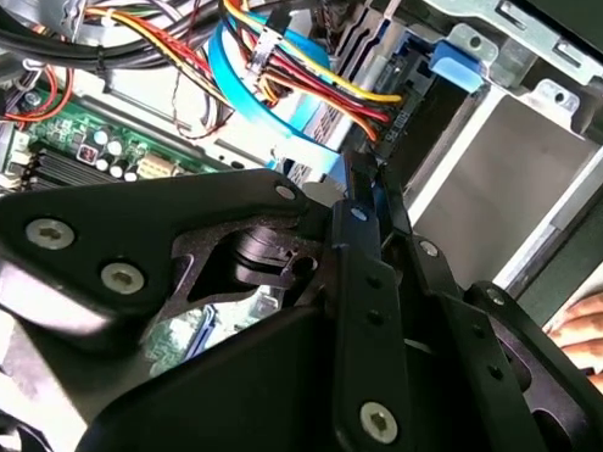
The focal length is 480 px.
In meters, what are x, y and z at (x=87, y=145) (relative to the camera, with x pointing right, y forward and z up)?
(-0.132, 0.304, 0.050)

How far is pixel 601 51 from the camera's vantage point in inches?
5.39

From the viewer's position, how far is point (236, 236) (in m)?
0.108

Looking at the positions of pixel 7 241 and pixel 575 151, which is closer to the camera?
pixel 7 241

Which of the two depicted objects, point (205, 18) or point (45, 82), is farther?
point (45, 82)

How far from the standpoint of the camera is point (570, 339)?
1.276 feet

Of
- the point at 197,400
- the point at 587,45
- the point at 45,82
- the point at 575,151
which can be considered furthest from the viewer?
the point at 45,82

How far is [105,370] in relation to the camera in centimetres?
7.1

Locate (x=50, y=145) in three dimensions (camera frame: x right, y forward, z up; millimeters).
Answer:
(-157, 310, 50)

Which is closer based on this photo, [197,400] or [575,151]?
[197,400]

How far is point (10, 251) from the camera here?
67mm

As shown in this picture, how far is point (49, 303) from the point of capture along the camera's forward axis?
6.8 centimetres

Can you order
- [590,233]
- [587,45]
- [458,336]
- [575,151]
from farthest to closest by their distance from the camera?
[575,151], [590,233], [587,45], [458,336]

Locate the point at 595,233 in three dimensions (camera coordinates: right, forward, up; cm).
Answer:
(10.4, 16.3, -0.3)

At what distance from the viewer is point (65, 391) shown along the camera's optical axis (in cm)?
6.7

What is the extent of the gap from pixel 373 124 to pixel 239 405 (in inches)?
4.50

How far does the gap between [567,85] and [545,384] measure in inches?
4.09

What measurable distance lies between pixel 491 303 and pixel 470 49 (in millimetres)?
83

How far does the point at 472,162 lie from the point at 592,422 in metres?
0.212

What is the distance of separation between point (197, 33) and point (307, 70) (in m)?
0.107

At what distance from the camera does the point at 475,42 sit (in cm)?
14.9

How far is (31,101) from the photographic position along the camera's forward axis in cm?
29.4

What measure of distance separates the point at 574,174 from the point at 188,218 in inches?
5.58
